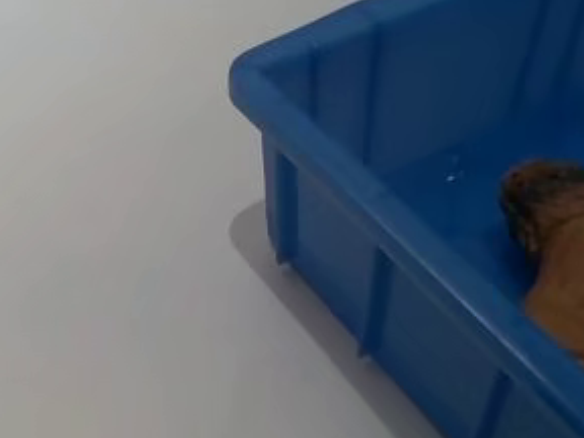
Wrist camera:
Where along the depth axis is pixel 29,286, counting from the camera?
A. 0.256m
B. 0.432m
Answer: A. 0.256m
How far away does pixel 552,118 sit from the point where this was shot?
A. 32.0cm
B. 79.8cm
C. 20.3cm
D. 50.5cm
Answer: A. 32.0cm
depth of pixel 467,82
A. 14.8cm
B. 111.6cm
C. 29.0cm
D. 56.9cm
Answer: C. 29.0cm
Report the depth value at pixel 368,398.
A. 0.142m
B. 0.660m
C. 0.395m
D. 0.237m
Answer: D. 0.237m
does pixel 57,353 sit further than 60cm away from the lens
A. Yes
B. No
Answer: B. No
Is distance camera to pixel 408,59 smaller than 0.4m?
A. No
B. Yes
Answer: B. Yes
